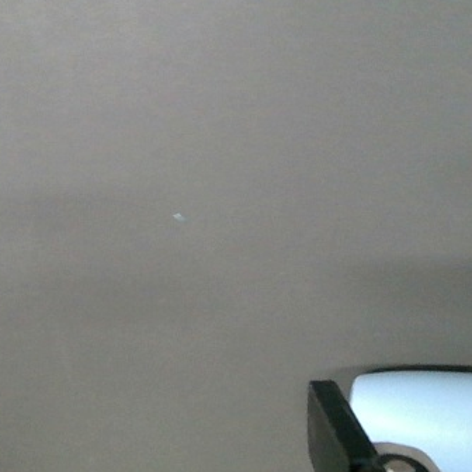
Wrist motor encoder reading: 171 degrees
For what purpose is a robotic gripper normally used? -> It is normally used for grasping and holding objects.
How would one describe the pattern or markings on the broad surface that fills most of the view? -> Mostly plain, with one tiny pale speck
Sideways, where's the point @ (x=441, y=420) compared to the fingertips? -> Right by 18cm
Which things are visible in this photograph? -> A grey surface, a small pale speck, a black angular part and a pale rounded object
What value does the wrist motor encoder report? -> 171 degrees
